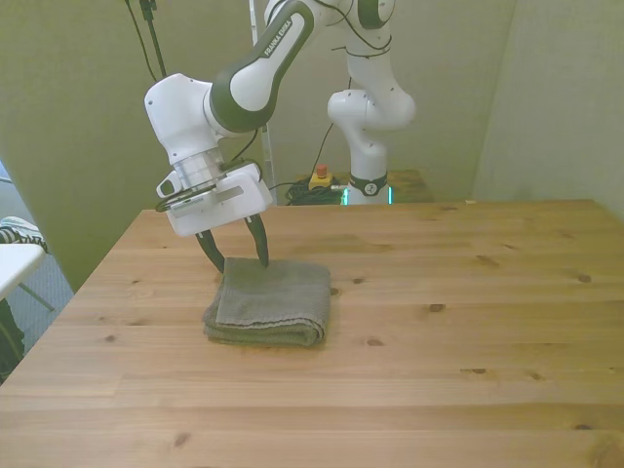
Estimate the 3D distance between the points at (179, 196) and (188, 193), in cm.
1.5
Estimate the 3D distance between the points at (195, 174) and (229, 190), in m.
0.061
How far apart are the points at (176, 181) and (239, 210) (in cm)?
11.3
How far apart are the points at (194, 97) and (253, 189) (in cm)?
17.8
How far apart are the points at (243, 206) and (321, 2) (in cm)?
39.7
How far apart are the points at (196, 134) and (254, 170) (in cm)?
10.9
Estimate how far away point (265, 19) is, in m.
0.687
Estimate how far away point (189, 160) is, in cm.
62.0
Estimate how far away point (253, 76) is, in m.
0.572
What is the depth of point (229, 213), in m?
0.661
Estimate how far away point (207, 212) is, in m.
0.674
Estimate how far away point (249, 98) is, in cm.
56.6
